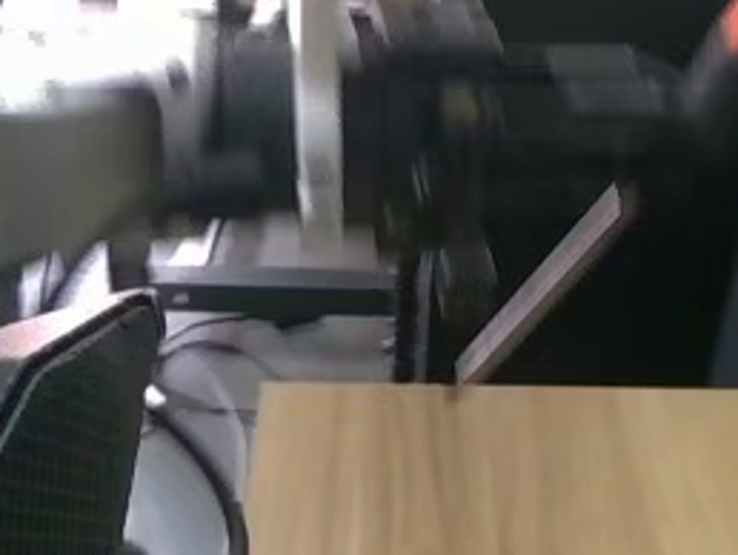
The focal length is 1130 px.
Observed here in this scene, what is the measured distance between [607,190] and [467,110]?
5.0cm

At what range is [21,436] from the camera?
7.8cm

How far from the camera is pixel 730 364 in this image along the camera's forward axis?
711mm

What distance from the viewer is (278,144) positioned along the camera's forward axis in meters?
0.266

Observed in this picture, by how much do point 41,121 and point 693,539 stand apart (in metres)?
0.362

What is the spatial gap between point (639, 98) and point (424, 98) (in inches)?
2.30

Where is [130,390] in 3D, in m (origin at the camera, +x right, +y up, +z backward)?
(-0.020, -0.010, -0.100)

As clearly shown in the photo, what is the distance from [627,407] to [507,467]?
8.1 centimetres

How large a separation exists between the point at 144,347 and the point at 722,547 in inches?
17.40

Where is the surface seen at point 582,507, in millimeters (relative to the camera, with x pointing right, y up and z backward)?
(98, -106, -515)

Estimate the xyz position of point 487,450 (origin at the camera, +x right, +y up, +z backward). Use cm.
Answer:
(5.8, -8.4, -54.7)

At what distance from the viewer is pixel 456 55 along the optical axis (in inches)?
10.58

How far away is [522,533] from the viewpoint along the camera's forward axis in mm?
501

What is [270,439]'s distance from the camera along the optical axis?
1.812 feet

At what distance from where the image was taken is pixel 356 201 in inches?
10.72

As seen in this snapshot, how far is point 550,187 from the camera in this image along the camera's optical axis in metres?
0.280

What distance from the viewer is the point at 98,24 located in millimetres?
273
